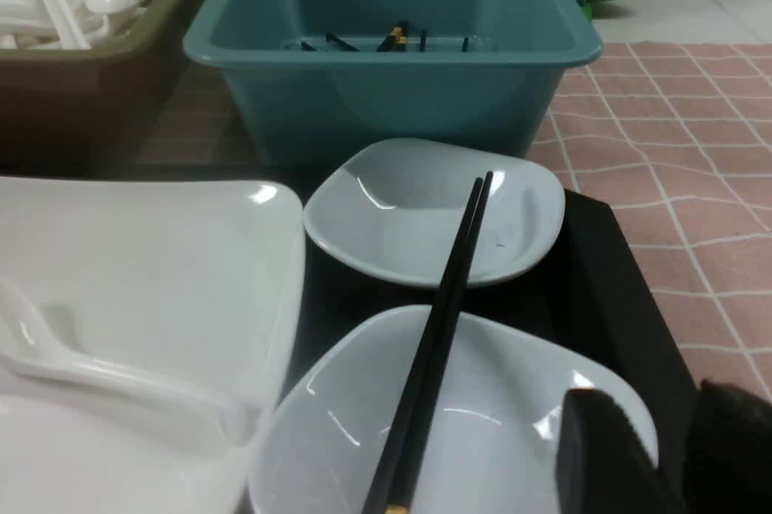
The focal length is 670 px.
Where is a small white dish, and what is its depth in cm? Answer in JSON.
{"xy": [384, 209], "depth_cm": 39.4}
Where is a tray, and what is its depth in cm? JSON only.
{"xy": [581, 301], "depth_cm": 31.6}
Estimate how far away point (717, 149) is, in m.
0.470
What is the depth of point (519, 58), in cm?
36.1
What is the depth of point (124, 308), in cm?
32.8
